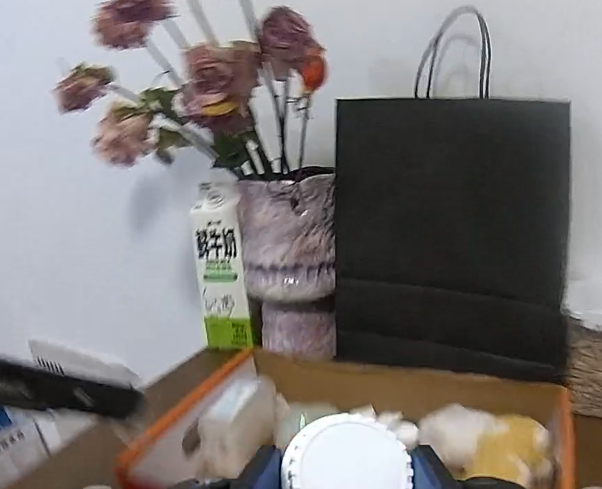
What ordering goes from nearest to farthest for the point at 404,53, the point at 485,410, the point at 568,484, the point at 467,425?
the point at 568,484
the point at 467,425
the point at 485,410
the point at 404,53

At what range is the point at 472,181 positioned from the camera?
0.481 m

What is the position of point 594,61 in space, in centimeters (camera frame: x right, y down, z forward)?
(30.9, -21.4, 47.7)

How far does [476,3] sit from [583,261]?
323 millimetres

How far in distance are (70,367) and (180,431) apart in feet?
2.834

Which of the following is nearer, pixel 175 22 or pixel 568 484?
pixel 568 484

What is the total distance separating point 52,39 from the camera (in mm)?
930

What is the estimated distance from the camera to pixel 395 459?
0.120m

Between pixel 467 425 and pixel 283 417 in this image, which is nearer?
pixel 467 425

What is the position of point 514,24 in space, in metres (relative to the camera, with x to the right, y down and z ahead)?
(0.230, -0.258, 0.514)

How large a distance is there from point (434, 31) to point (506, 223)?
0.834 ft

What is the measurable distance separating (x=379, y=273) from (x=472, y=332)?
0.118m

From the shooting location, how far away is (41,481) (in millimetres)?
445

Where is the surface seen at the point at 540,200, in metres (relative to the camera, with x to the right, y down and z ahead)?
(0.218, -0.047, 0.442)

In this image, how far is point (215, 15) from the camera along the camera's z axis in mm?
714

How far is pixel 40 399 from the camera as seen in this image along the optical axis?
181 millimetres

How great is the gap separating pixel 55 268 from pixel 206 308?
1.865 ft

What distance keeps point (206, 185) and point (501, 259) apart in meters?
0.404

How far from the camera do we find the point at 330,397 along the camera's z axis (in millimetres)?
514

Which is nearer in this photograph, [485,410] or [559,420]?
[559,420]

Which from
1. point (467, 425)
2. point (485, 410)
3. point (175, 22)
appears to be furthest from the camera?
point (175, 22)

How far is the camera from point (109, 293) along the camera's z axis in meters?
1.002

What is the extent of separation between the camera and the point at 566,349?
0.469m
